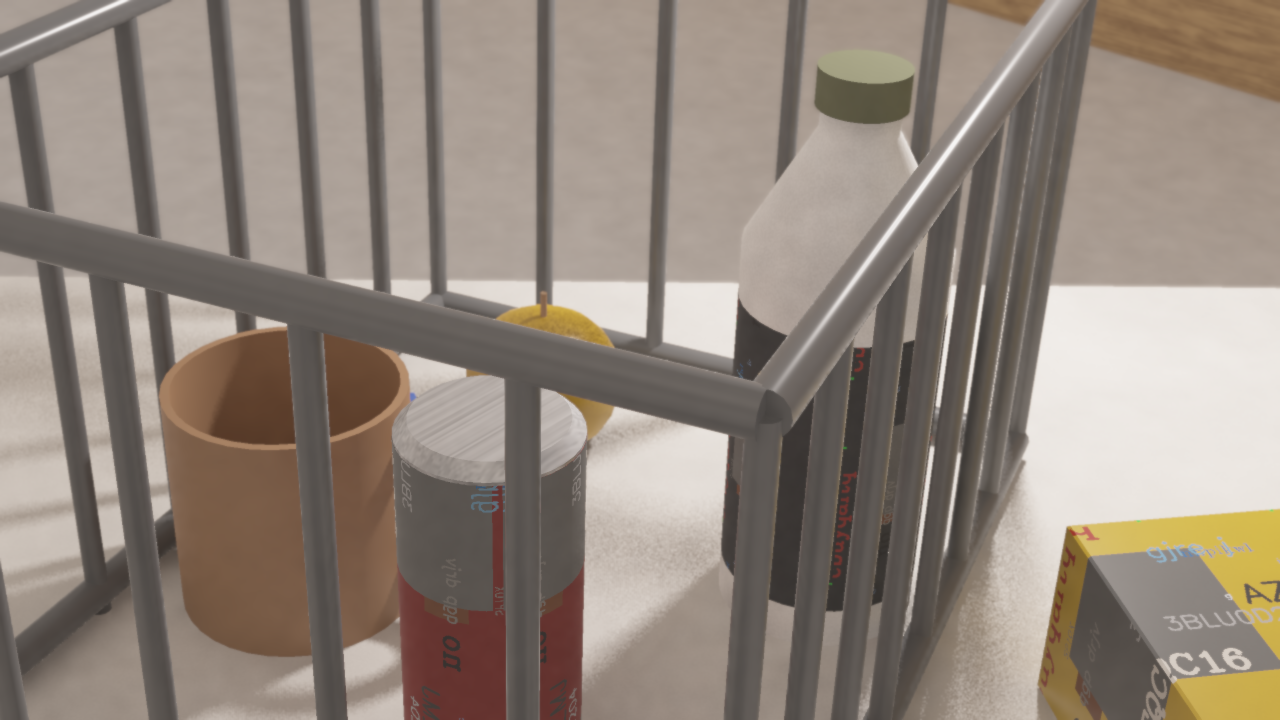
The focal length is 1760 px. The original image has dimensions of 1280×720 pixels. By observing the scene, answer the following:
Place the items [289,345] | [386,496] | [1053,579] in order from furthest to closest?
[1053,579] > [386,496] > [289,345]

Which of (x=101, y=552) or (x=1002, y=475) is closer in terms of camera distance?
(x=101, y=552)

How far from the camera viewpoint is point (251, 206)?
2421mm

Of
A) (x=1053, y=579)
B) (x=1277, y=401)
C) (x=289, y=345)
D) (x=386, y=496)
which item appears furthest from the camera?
(x=1277, y=401)

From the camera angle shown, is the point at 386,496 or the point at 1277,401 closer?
the point at 386,496

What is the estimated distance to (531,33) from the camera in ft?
10.115

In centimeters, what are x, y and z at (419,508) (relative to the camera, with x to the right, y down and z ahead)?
(-5.9, 3.9, 46.8)

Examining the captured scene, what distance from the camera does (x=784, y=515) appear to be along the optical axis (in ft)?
1.925

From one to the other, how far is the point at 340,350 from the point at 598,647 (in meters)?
0.139

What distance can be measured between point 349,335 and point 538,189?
38.4 centimetres

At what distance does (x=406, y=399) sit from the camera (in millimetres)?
586

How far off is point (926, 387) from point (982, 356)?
0.342 ft

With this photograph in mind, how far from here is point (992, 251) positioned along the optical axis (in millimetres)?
575

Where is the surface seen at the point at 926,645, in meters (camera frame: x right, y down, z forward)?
(0.096, 0.096, 0.591)

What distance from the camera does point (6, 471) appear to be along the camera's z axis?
27.03 inches

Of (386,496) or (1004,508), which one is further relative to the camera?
(1004,508)

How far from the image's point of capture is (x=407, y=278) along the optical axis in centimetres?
224.7

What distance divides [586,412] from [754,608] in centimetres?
32.3

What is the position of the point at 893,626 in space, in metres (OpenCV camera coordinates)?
(0.077, 0.081, 0.536)

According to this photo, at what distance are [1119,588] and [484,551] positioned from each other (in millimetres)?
198

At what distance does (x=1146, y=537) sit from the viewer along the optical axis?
0.556 metres

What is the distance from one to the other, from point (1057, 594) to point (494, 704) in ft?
0.637

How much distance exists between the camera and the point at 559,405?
1.586 feet
